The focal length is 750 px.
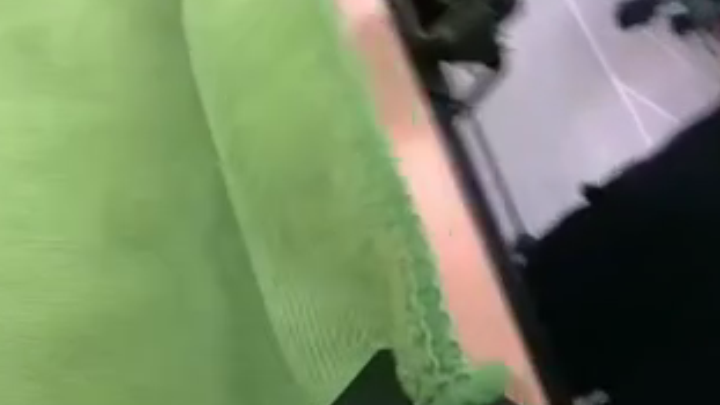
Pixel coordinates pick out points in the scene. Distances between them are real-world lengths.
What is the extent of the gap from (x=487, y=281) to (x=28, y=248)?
182 mm

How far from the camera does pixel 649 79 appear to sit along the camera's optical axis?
4.002 m

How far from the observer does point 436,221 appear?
294 mm

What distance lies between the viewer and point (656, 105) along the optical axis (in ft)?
12.678

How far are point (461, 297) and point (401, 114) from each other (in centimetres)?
9.0

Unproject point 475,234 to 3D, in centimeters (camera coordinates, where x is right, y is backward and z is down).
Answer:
(4.7, -30.7, 1.4)

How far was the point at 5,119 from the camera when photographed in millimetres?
175

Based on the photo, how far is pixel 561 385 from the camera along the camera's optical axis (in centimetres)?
28.9

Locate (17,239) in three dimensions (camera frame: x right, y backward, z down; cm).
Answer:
(-7.4, -16.0, 0.8)

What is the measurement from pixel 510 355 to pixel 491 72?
0.470ft

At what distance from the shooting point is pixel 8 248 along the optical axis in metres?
0.157

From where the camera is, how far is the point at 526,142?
2674 mm

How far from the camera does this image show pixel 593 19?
13.043 feet

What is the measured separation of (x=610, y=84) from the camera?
3.647 metres

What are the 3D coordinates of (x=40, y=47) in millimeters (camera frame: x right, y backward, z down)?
(-83, -194, -40)

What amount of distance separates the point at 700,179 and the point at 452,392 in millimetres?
703
